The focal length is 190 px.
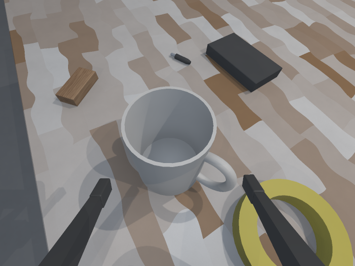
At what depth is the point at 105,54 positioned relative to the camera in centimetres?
36.0

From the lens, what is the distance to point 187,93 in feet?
0.599

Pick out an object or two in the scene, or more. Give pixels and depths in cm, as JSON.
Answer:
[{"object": "box", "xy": [243, 61], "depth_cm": 33.0}, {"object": "mug", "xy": [173, 139], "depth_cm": 26.8}, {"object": "block", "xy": [77, 86], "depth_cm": 29.4}, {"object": "plug", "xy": [181, 59], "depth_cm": 34.9}]

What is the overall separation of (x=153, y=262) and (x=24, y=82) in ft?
1.124

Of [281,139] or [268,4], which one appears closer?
[281,139]

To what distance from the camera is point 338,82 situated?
34.4 centimetres

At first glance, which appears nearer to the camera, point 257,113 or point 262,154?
point 262,154

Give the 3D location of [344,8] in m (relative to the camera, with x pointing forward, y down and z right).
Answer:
(0.480, -0.320, 0.428)

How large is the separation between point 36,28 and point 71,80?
8.19 inches

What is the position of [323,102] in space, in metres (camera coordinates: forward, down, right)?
(0.318, -0.051, 0.247)

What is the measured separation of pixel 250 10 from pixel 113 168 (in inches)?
19.13

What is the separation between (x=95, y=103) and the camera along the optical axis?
11.82 inches

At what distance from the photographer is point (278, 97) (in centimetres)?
32.0

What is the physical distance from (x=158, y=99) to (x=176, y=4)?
389 mm

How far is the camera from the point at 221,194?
0.774 ft

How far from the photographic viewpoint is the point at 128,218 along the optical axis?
218 millimetres

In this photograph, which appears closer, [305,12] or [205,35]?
[205,35]

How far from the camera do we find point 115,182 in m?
0.239
